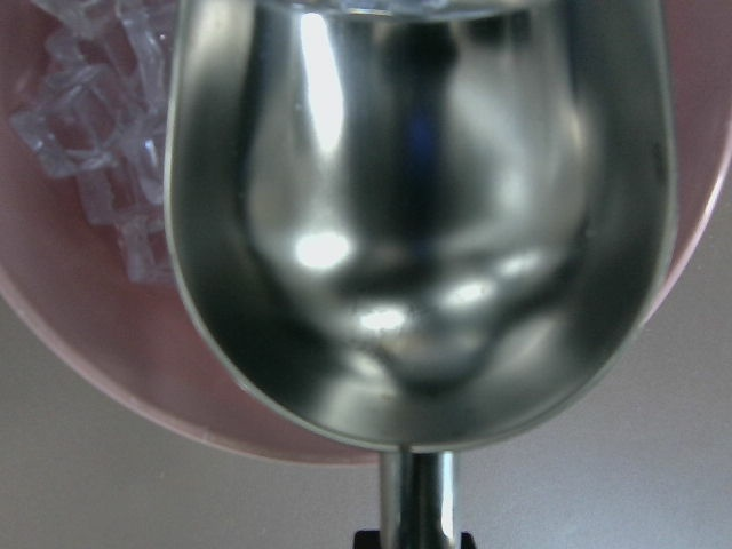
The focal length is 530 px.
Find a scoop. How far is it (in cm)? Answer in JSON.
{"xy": [420, 211], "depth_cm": 16.6}
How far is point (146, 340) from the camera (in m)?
0.153
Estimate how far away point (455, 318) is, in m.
0.163
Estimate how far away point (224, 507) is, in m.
0.246
